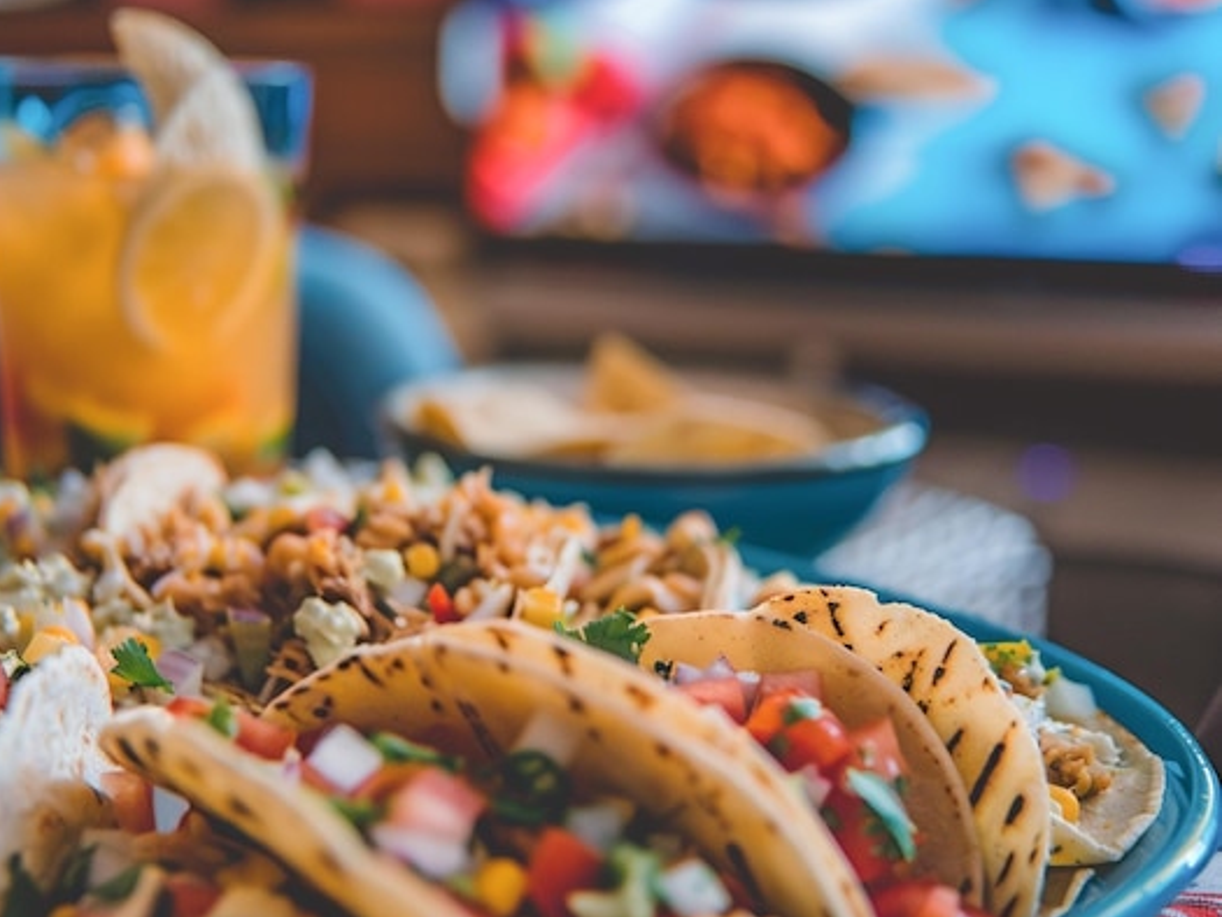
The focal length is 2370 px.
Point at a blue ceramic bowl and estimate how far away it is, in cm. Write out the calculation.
Location: (718, 489)
Edge pixels: (392, 438), (904, 471)
Apparent span = sqrt((904 - 392)**2 + (471 - 438)**2) = 513 px
True span ~ 13.8 cm
Distance from the camera = focal length * true span / apparent span = 2370 * 13.8 / 513 = 63.8 cm
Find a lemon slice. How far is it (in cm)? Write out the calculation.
Location: (196, 254)
Edge pixels: (143, 340), (247, 173)
Apparent span = sqrt((247 - 143)**2 + (340 - 173)**2) = 197 px
True span ~ 5.4 cm
Distance from the camera = focal length * true span / apparent span = 2370 * 5.4 / 197 = 65.0 cm
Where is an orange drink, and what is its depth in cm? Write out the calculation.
Location: (136, 247)
Edge pixels: (117, 24), (150, 438)
Apparent span = sqrt((150 - 117)**2 + (438 - 24)**2) = 415 px
True span ~ 11.4 cm
Distance from the camera = focal length * true span / apparent span = 2370 * 11.4 / 415 = 65.1 cm
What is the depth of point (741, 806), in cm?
39.1
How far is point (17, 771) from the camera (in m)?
0.41
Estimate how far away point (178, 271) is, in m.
0.65
